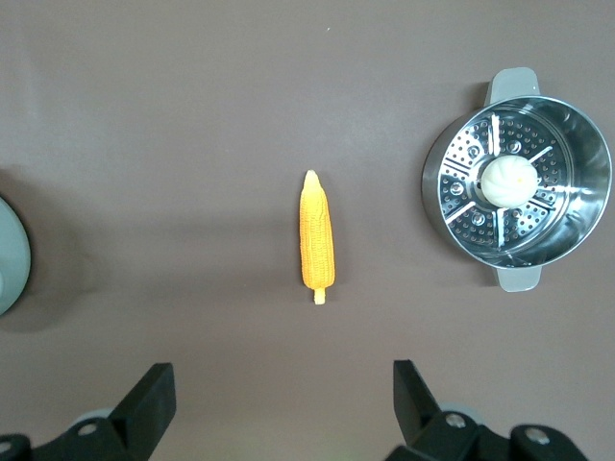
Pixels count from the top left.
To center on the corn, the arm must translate right.
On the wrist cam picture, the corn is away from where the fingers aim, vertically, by 31 mm up.
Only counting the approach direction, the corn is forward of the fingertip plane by 387 mm.
